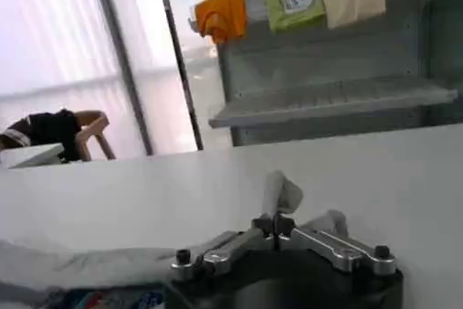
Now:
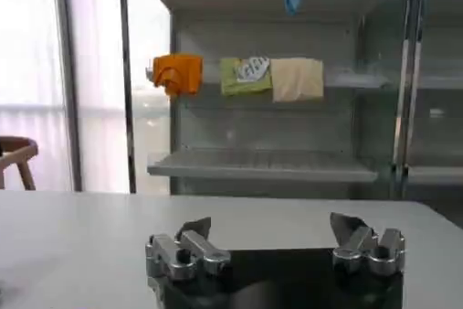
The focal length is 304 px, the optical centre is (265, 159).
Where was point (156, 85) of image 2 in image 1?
[202, 35]
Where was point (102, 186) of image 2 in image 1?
[170, 146]
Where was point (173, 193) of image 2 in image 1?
[235, 144]
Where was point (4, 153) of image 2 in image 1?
[82, 127]
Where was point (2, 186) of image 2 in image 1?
[89, 158]
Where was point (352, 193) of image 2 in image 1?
[427, 117]
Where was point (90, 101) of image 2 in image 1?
[143, 65]
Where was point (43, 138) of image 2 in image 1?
[108, 108]
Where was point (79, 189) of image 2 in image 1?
[150, 152]
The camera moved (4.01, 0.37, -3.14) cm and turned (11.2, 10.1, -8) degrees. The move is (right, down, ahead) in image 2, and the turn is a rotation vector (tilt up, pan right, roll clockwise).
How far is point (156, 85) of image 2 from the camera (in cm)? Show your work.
In image 1: (202, 35)
Lens distortion: small
With the camera's turn undone = (202, 35) rotated by (-11.2, -10.1, 8) degrees = (163, 85)
Disparity in x = 163 - 156 = 7 px, too small to triangulate
Estimated depth ≈ 115.2 cm
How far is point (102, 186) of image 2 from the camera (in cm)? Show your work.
In image 1: (170, 146)
Lens distortion: small
With the camera's turn undone = (170, 146) rotated by (-11.2, -10.1, 8) degrees = (105, 189)
Disparity in x = 105 - 102 = 3 px, too small to triangulate
Estimated depth ≈ 186.7 cm
